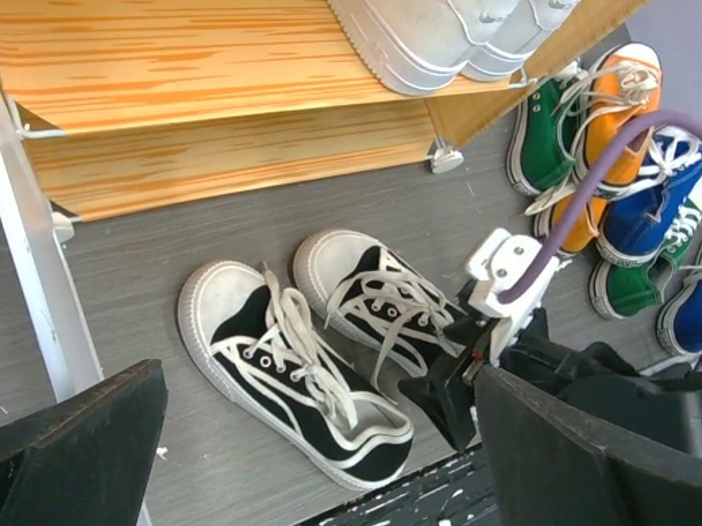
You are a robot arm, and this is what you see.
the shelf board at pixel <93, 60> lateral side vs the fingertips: left
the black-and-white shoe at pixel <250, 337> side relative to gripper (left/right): left
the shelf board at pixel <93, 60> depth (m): 0.32
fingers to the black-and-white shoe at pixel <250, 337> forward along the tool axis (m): 0.18
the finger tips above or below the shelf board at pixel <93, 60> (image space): below
